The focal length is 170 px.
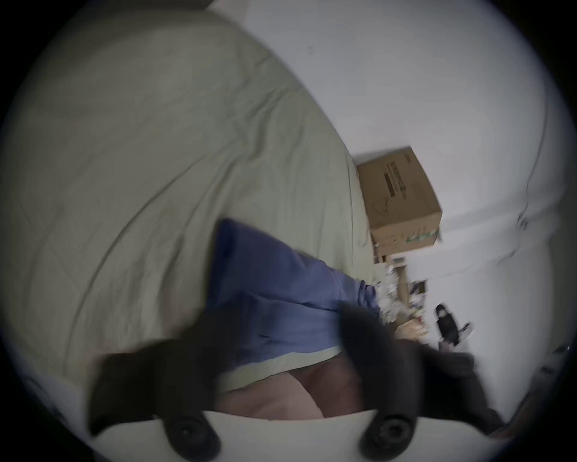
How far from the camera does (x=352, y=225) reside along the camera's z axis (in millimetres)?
600

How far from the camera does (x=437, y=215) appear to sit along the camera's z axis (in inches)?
30.23

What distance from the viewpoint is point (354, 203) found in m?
0.73

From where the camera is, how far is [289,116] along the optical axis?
0.35 metres

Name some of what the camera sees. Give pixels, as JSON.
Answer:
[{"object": "shirt", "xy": [275, 300]}]

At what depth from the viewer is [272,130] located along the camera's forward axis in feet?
0.90

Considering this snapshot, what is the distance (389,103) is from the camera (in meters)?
0.75

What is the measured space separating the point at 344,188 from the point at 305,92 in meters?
0.44

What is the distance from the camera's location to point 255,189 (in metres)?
0.21

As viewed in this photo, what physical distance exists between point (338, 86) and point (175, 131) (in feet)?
3.41

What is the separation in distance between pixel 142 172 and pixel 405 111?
133.1 centimetres

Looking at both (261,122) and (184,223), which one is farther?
(261,122)

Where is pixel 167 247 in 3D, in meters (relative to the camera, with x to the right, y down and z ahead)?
(-0.093, 0.012, 0.110)

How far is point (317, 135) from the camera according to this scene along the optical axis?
0.49 meters

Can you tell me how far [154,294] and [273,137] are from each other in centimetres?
28.5

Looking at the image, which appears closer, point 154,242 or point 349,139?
point 154,242

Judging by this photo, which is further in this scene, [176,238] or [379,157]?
[379,157]

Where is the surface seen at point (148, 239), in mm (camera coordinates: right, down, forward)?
(-103, 5, 98)
